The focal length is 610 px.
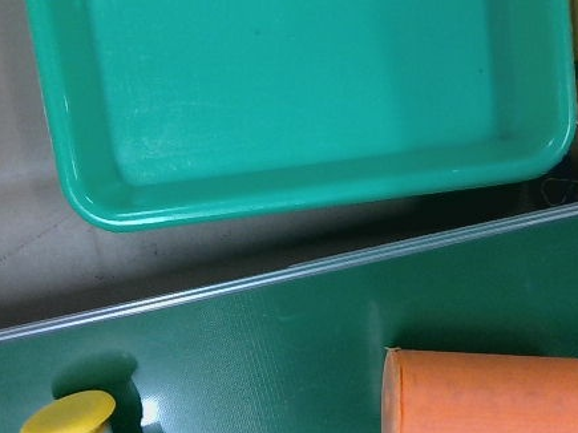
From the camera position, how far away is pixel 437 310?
0.262m

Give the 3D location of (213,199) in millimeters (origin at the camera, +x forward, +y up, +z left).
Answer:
(304, 8, 37)

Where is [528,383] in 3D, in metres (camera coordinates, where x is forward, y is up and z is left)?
(0.237, -0.066, -0.095)

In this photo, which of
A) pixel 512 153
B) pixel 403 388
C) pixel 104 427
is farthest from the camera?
pixel 512 153

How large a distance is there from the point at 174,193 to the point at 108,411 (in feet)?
0.361

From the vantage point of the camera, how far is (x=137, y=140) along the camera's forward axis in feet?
1.061

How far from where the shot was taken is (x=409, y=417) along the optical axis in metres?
0.238

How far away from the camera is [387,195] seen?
29.7 cm

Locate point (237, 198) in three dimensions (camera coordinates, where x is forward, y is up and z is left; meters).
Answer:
(0.302, 0.009, 0.025)

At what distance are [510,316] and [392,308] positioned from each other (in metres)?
0.051

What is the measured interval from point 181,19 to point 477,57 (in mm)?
150

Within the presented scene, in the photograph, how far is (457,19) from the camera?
1.009 feet

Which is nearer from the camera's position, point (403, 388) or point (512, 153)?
point (403, 388)

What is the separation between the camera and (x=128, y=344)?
27.1 cm

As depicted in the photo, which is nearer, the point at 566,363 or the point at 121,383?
the point at 566,363

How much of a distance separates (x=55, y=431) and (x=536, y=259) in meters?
0.213

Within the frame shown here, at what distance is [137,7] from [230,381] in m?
0.190

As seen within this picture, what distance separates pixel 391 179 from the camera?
0.298 m

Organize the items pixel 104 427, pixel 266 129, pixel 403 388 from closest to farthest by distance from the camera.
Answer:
1. pixel 403 388
2. pixel 104 427
3. pixel 266 129

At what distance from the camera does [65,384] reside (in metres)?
0.274

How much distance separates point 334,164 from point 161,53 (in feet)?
0.339

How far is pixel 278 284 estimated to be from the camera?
0.264 metres

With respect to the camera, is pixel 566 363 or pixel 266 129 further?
pixel 266 129
